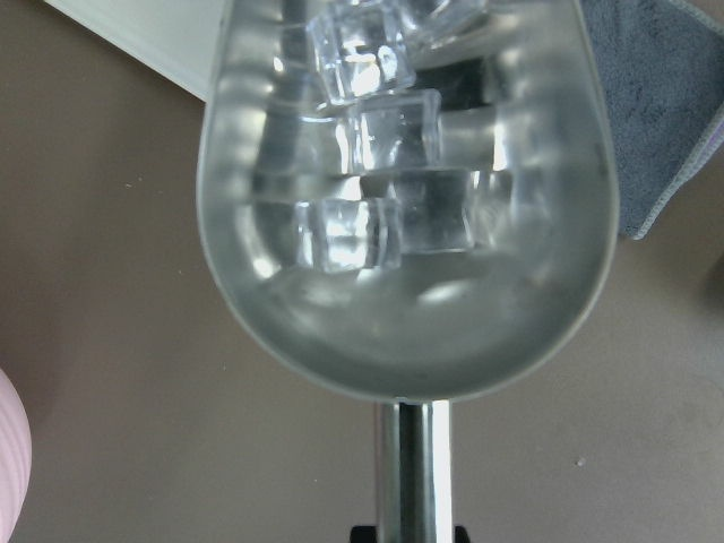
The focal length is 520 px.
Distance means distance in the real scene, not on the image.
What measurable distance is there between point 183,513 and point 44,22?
334 millimetres

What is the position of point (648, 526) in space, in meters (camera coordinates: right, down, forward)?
(0.224, 0.202, 0.409)

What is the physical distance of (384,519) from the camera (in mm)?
124

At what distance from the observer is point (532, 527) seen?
1.327 feet

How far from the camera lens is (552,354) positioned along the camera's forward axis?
0.343m

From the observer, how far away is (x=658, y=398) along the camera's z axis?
0.372m

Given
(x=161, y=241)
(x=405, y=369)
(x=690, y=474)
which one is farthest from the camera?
(x=690, y=474)

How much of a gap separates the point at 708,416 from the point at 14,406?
0.462 metres

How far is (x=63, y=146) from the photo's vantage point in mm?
302

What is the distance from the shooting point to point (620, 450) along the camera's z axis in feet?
1.263

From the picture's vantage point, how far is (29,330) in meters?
0.338

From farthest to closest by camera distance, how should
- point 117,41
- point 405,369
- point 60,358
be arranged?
point 60,358, point 117,41, point 405,369

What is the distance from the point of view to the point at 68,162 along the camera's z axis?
30.5cm

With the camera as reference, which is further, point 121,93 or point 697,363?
point 697,363

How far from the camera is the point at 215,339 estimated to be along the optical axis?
1.130ft

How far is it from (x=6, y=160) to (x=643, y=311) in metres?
0.409

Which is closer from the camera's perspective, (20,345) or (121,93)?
(121,93)

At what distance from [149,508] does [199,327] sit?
0.153m

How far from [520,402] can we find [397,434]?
0.266m

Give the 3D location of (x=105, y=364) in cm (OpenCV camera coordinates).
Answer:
(-17.1, 6.3, 34.7)

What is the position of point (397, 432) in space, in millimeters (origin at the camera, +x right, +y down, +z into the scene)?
(8, 40, 129)

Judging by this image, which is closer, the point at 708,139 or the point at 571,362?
the point at 708,139

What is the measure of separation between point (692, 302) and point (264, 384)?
0.294 meters
